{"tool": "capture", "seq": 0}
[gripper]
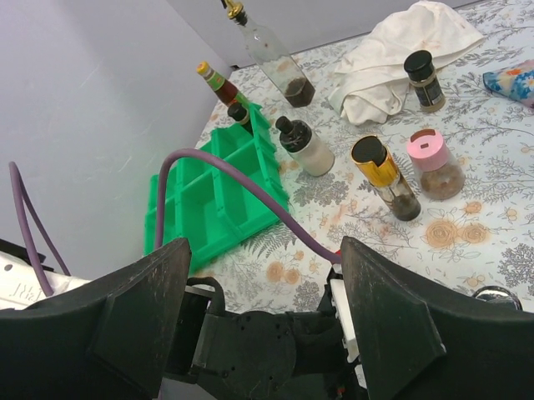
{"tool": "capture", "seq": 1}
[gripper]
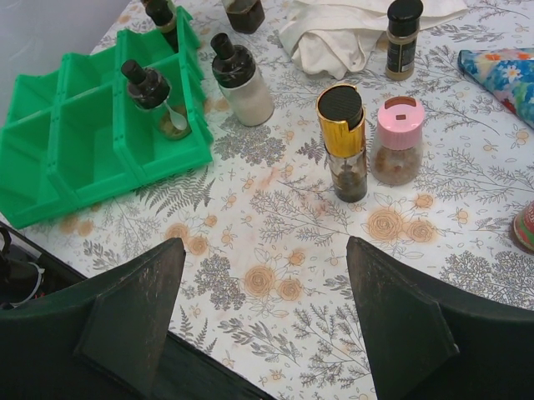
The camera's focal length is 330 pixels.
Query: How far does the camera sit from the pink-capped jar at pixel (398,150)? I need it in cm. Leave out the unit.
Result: 35.7
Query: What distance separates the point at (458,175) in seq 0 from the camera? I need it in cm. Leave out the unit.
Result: 45.7
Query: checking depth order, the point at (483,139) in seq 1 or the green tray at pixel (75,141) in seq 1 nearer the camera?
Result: point at (483,139) in seq 1
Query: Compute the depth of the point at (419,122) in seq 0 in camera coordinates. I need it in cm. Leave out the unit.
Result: 57.2
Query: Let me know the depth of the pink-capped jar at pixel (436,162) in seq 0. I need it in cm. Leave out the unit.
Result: 42.6
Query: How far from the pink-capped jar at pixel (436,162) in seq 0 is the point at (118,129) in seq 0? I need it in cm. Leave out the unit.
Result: 78.3
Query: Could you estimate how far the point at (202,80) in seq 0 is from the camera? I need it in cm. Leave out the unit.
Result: 105.7
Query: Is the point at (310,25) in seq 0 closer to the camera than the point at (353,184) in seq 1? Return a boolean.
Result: false
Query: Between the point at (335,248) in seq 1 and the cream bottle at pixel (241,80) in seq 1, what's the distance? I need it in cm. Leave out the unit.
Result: 25.2
